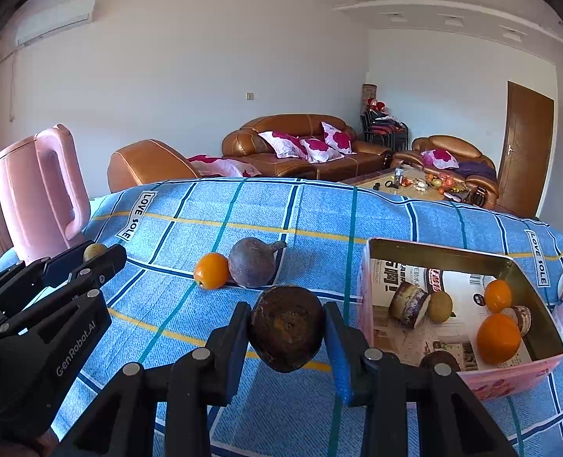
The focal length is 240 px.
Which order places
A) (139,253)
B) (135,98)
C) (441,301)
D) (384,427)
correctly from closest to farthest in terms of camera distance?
(384,427) → (441,301) → (139,253) → (135,98)

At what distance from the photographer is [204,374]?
0.06 m

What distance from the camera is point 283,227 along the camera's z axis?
0.28 m

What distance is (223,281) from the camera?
8.81 inches

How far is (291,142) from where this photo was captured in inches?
84.12

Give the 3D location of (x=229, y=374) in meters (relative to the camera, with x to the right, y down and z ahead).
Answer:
(-0.017, 0.047, 0.066)

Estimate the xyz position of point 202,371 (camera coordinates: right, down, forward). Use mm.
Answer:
(-26, 45, 63)

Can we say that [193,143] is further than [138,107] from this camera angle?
Yes

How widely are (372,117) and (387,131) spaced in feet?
1.21

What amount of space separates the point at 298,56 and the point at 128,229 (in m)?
3.23

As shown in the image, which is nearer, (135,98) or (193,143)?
(135,98)

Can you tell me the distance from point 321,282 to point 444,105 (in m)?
4.16

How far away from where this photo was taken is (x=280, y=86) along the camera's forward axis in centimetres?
257.8

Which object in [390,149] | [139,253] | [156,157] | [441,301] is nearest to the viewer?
[441,301]

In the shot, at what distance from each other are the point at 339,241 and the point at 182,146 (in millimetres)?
2259

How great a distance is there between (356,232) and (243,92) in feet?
8.48

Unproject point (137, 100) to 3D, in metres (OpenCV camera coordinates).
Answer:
(-1.272, -1.162, 1.615)

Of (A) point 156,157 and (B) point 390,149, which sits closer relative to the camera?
(A) point 156,157

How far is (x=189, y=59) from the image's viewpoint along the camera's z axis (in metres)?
1.76

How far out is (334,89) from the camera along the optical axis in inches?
124.28

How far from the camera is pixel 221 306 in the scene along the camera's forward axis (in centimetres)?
20.7

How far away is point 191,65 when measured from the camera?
1804mm

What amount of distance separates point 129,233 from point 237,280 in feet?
0.69
